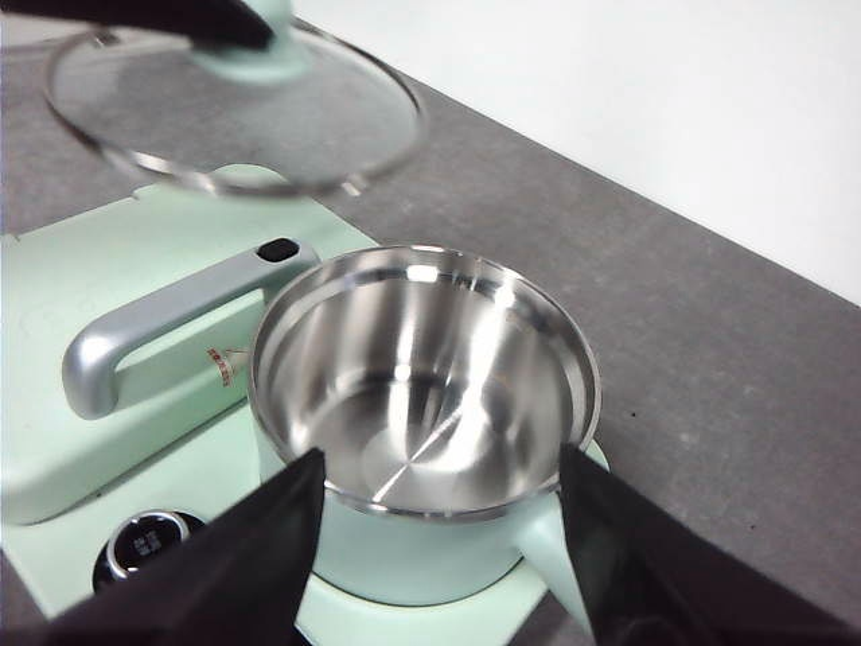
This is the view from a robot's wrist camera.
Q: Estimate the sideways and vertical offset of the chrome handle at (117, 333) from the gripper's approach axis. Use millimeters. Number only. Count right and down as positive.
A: (-147, 33)
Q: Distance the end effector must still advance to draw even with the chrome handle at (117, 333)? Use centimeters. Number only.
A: 15.2
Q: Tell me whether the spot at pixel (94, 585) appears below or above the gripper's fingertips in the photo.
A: below
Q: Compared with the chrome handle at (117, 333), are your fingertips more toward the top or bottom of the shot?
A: bottom
